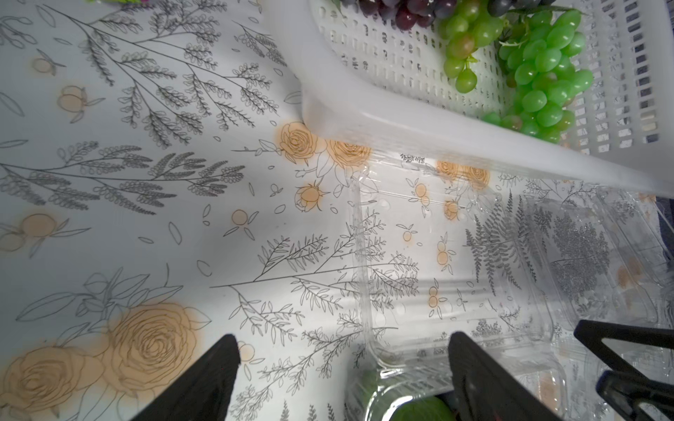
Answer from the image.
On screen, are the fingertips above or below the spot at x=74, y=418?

above

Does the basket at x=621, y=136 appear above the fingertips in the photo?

yes

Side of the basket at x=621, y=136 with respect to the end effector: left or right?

right

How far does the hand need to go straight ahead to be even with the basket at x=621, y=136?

16.9 cm

